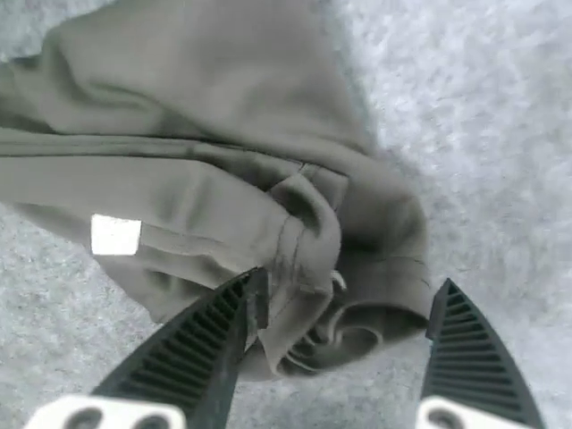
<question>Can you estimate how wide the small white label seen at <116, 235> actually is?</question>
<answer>~19 mm</answer>
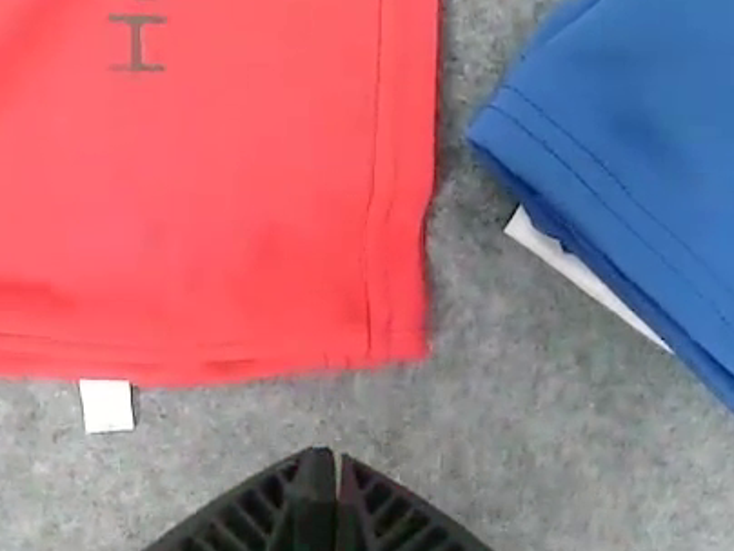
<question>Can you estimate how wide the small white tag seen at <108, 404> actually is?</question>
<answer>~16 mm</answer>
